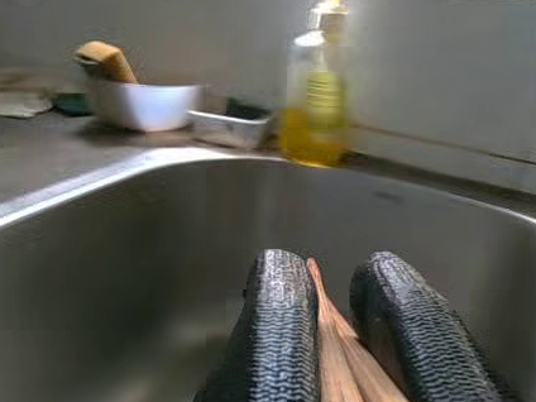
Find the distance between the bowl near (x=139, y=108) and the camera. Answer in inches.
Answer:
approx. 20.6 inches
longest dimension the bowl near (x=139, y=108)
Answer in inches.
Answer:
approx. 4.2 inches
